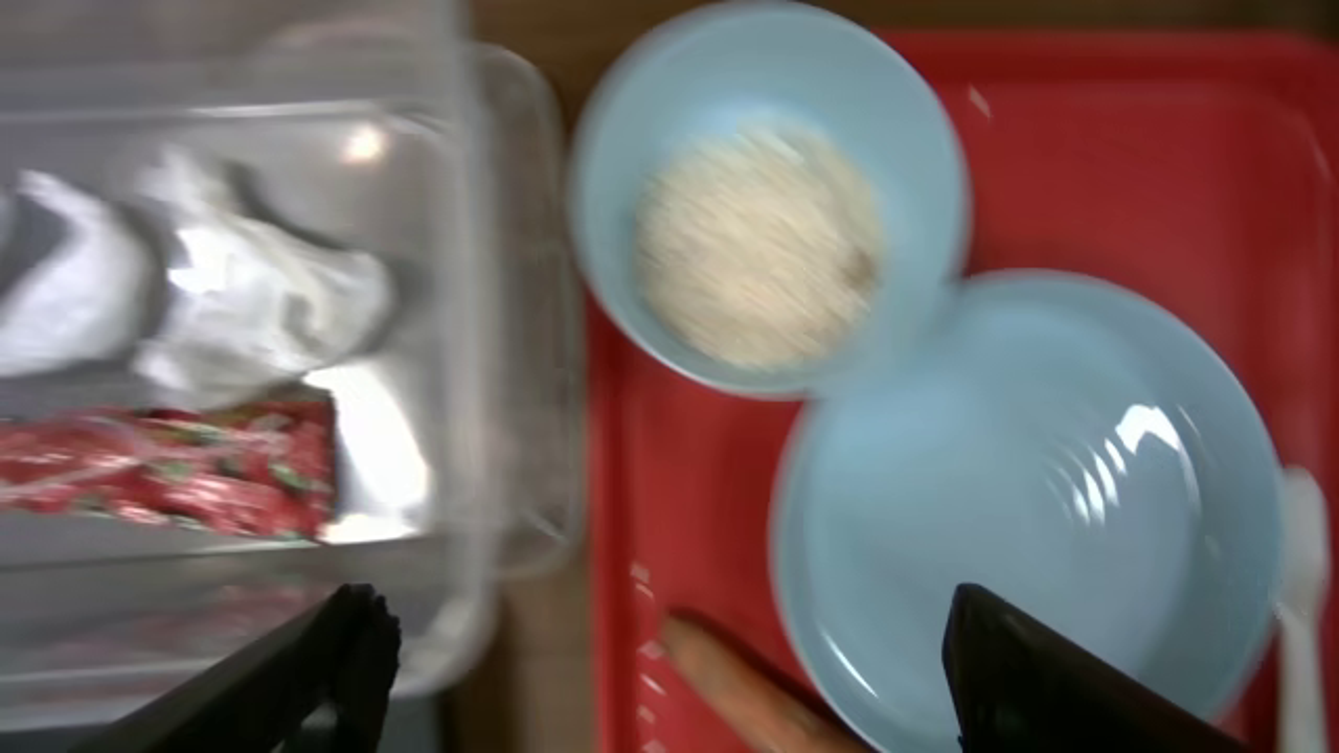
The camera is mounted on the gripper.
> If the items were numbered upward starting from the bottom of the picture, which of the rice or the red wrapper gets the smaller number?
The red wrapper
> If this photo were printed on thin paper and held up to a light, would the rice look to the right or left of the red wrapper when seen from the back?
Left
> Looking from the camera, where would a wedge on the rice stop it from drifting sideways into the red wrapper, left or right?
Left
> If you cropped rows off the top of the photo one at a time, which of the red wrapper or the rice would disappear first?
The rice
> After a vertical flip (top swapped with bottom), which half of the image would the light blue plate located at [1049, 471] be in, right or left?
Right
